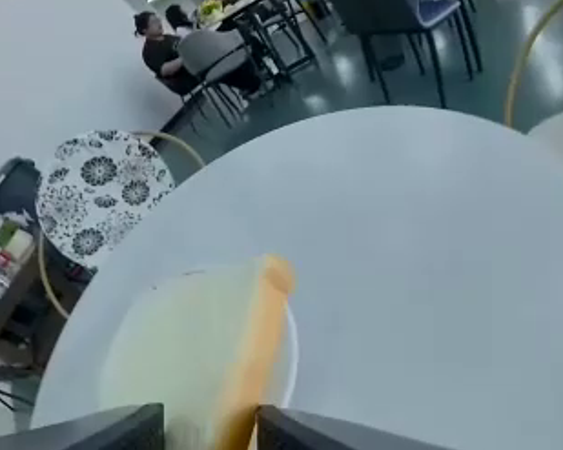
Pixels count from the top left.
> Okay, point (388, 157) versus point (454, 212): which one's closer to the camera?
Should be point (454, 212).
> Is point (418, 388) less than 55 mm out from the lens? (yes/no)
No.
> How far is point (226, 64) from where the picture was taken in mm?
I'd estimate 2018 mm.
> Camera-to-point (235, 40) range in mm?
About 1825 mm from the camera.
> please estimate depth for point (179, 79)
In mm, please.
Estimated at 2198 mm.
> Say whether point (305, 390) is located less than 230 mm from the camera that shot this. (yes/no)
Yes.
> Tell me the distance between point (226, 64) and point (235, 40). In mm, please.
About 230 mm, straight-line.
